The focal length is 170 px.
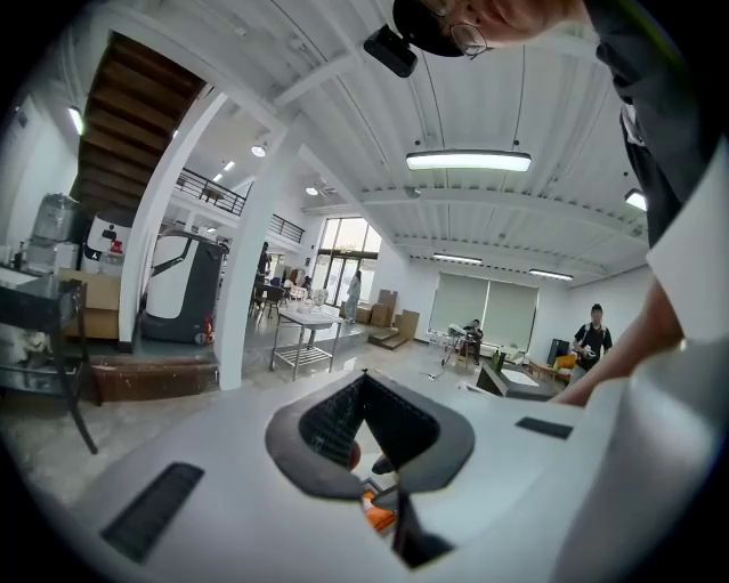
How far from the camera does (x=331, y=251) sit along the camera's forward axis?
17.948 ft

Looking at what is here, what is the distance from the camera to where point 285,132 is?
1250mm

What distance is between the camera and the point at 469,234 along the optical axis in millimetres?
3179

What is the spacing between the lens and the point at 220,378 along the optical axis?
1.19 m

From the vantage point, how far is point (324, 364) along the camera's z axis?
2455 millimetres

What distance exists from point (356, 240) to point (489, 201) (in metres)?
3.99

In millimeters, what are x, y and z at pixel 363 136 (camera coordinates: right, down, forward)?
(-8, -1724, 1518)

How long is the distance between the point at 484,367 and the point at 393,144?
262.6cm

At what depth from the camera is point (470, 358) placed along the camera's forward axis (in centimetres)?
402.8

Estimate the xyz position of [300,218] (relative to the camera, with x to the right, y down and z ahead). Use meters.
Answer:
(-2.282, -2.608, 5.662)

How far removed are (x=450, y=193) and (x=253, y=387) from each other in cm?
329.0

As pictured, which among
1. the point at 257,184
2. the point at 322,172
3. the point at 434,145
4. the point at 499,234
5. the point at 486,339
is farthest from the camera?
the point at 486,339

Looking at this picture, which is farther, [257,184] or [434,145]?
[434,145]

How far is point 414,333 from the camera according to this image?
16.628ft

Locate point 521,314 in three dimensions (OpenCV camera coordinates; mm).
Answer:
(4373, 666, 3827)

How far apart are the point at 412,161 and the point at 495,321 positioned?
4.72 meters

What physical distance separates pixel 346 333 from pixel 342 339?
1.128 ft

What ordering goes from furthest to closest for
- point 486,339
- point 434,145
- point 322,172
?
point 486,339 → point 322,172 → point 434,145

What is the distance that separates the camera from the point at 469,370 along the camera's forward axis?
328.6 centimetres

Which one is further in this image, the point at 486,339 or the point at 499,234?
the point at 486,339

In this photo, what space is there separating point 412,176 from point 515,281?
14.021 ft

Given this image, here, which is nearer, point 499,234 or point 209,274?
point 209,274

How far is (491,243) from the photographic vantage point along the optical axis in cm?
322.8
